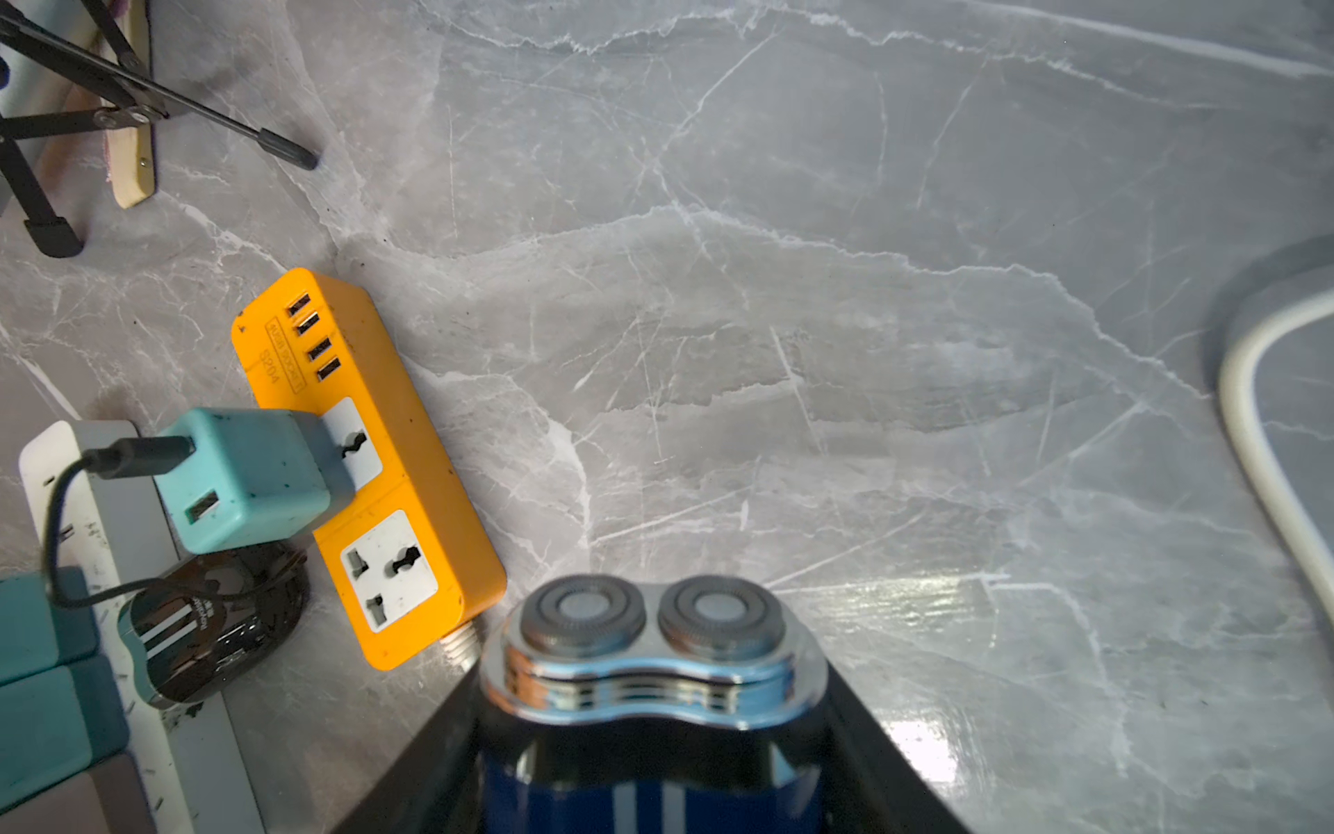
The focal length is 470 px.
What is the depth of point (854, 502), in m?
0.180
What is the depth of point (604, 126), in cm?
21.1
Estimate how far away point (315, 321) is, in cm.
20.3
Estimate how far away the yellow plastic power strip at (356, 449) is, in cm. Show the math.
Actual size ≈ 15.8 cm
Edges: (276, 282), (445, 635)
Apparent size = √((445 - 276)² + (635 - 282)²) = 391 px
Distance = focal length · actual size / apparent size = 470 · 15.8 / 391 = 19.0 cm
